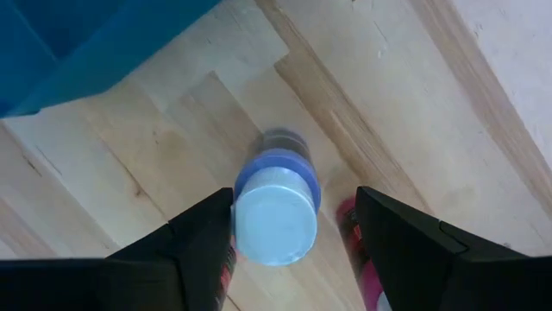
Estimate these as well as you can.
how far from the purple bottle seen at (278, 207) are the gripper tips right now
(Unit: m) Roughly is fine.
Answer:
0.03 meters.
